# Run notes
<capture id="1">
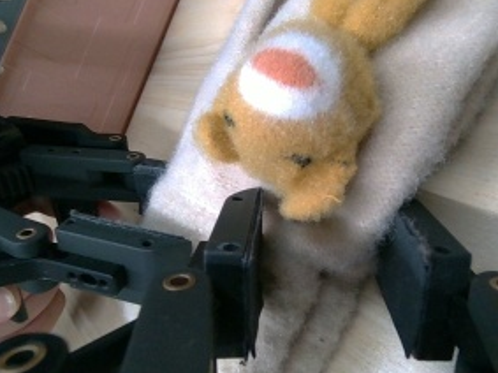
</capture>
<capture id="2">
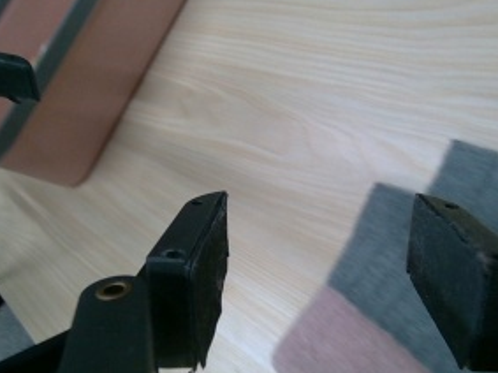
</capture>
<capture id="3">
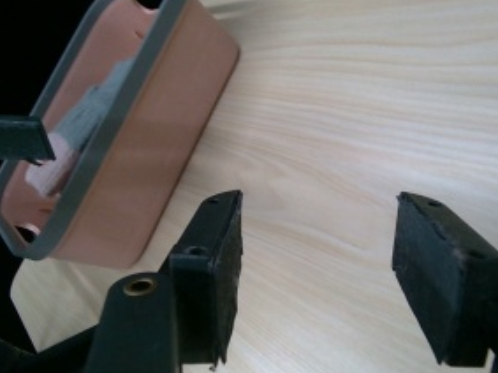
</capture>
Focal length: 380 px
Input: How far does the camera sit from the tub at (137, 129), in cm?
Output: 31.9 centimeters
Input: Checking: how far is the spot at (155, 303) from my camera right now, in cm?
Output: 6.5 centimeters
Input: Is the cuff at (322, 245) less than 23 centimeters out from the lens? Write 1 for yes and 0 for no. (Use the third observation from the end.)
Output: 1
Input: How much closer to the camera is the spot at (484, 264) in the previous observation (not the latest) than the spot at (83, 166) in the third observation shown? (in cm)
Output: 22.9 centimeters
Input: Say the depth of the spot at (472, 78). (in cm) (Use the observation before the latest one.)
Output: 20.9 centimeters
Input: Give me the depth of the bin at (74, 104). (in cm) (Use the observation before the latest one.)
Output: 35.5 centimeters
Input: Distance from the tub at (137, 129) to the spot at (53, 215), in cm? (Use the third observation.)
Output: 9.0 centimeters
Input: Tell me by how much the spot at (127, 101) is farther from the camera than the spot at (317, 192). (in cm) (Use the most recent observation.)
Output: 5.5 centimeters
